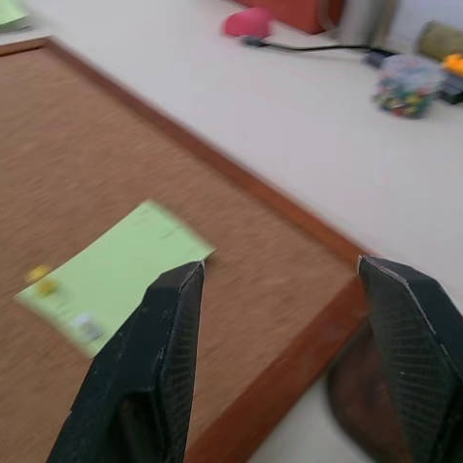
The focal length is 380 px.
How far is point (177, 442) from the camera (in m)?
0.070
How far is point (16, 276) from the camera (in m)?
0.183
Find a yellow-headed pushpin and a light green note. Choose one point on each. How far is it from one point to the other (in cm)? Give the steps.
Yellow-headed pushpin: pixel (45, 285), depth ≈ 18.2 cm
Light green note: pixel (103, 282), depth ≈ 18.7 cm
Gap across the image ≈ 2.6 cm
Depth gap = 18.7 - 18.2 = 0.5 cm
Straight-line distance = √(gap across the image² + depth gap²) = √(2.6² + 0.5²) = 2.6 cm
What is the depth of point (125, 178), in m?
0.242
